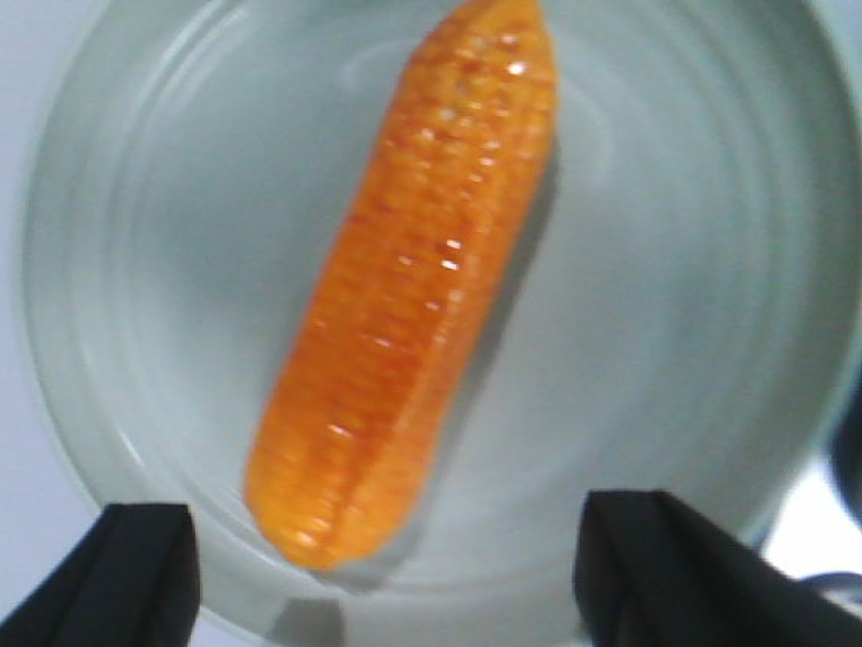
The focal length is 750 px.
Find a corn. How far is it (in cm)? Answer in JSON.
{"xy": [412, 292], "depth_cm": 15.6}
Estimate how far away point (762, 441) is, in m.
0.16
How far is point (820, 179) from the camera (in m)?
0.15
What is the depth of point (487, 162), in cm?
15.2
